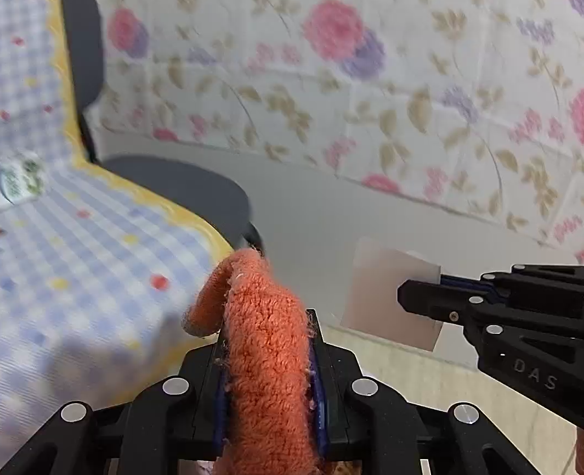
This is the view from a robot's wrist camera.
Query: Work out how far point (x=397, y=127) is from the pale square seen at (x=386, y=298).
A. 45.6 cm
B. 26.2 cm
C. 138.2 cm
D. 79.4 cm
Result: A.
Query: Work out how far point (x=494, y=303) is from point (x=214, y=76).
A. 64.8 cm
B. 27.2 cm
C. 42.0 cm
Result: A.
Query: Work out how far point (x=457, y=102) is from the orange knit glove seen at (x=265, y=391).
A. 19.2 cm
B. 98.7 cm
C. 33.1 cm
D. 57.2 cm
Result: D.
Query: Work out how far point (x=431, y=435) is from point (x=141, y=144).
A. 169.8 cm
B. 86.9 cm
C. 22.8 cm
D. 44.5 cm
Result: B.
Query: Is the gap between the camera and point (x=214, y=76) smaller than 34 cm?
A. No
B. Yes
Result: A.
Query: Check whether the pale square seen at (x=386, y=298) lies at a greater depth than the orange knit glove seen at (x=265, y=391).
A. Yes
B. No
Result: A.
